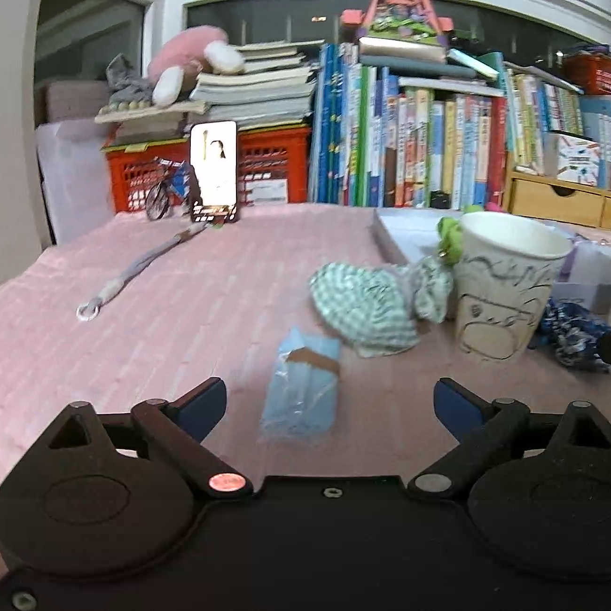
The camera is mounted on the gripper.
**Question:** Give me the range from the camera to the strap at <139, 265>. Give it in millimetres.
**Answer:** 348mm.

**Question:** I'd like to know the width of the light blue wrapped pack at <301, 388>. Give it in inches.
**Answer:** 1.6in.

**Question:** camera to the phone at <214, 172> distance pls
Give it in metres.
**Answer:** 0.498m.

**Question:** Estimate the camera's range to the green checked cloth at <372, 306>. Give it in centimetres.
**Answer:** 21.0cm.

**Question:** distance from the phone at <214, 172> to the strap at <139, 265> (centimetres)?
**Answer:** 22.0cm.

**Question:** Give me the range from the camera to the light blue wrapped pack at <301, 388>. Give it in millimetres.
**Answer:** 186mm.

